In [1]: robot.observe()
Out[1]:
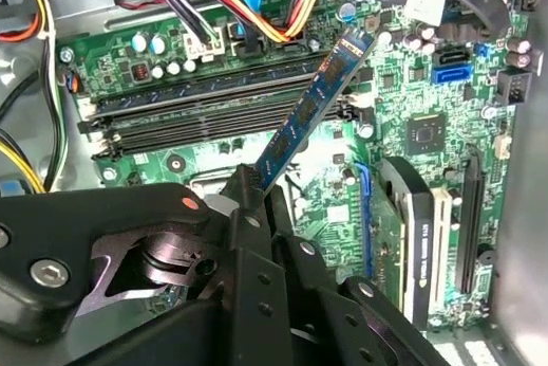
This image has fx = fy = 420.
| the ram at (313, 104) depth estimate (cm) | 15.4 |
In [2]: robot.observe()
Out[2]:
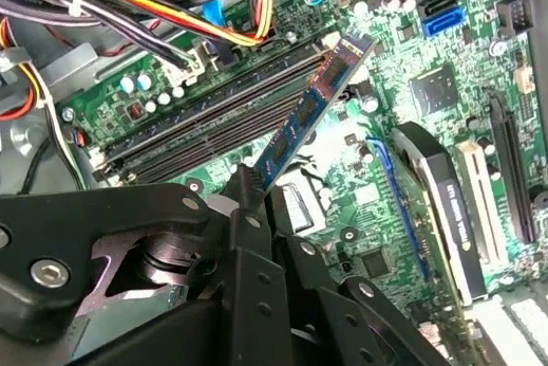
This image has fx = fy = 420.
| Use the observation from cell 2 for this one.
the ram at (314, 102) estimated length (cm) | 6.2 |
